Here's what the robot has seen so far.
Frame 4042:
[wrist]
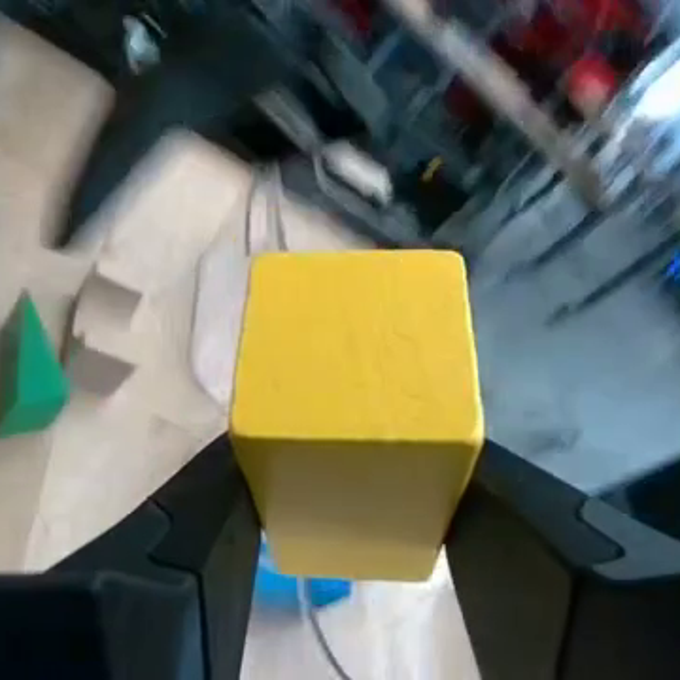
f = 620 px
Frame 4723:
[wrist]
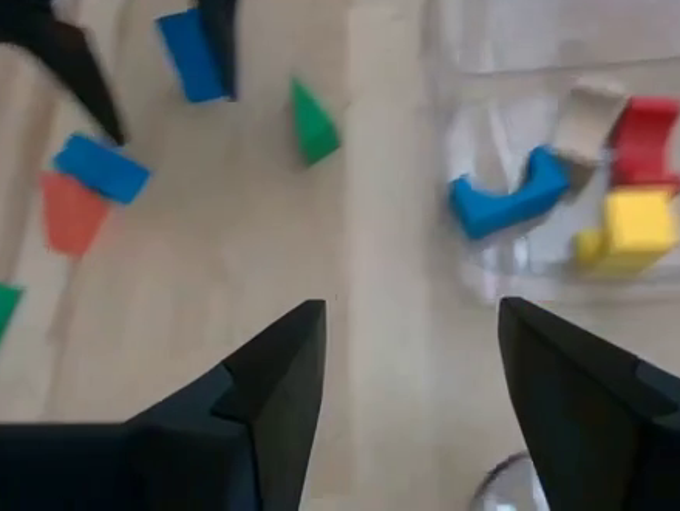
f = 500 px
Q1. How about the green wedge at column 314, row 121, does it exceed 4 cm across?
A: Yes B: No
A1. B

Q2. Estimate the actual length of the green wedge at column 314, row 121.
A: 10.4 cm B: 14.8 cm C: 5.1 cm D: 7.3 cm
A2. C

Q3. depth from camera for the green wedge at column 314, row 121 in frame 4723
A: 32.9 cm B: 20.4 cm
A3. A

